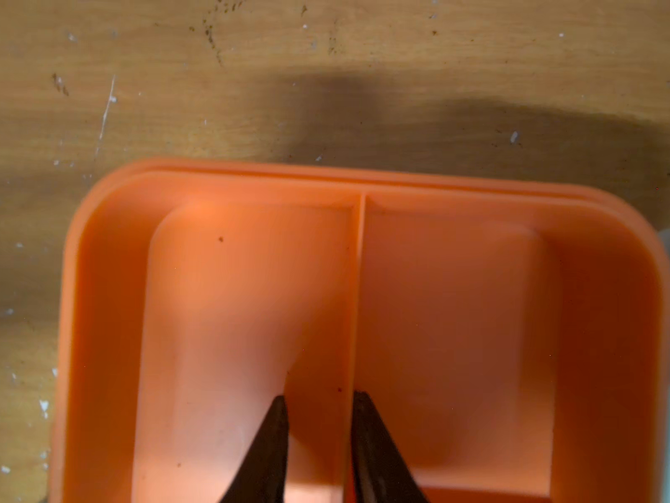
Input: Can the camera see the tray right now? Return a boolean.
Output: true
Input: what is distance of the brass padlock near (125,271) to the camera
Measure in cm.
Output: not found
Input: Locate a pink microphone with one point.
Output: not found
